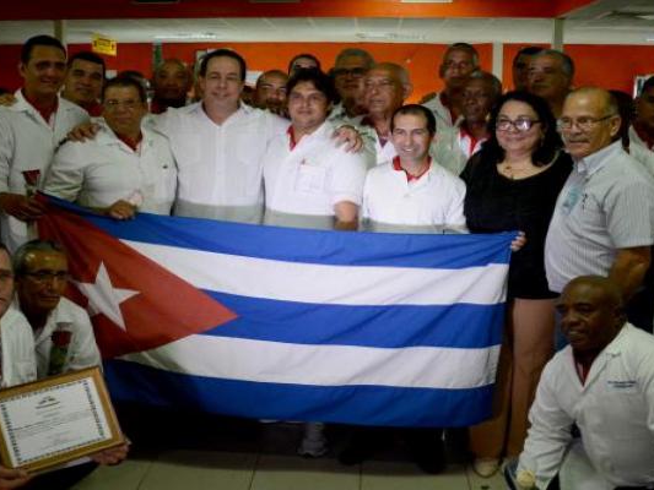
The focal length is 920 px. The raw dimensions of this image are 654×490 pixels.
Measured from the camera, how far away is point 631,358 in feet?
9.78

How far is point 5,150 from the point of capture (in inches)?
163

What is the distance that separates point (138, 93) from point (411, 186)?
4.31 ft

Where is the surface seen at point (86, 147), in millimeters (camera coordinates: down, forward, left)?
(-443, 4096, 1090)

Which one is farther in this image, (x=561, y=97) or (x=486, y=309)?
(x=561, y=97)

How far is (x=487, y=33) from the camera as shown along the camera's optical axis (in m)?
15.9

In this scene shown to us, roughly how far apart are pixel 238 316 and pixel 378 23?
11.0 meters

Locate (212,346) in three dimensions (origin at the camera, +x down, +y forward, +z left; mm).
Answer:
(444, 3996, 501)

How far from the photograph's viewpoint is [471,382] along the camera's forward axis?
3966 mm

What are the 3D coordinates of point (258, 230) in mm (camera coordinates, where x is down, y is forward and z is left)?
(-62, 3981, 300)

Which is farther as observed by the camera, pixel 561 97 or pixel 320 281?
pixel 561 97

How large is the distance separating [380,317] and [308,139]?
900mm

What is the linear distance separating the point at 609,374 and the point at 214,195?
6.66 feet

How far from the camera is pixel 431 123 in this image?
13.3ft

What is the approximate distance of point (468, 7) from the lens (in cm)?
1191

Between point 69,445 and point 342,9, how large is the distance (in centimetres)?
968

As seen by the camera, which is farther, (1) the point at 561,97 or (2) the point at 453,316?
(1) the point at 561,97

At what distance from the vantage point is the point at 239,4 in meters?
12.1

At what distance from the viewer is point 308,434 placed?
426cm

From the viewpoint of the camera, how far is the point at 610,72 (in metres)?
19.7

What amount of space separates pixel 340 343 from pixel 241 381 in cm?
47
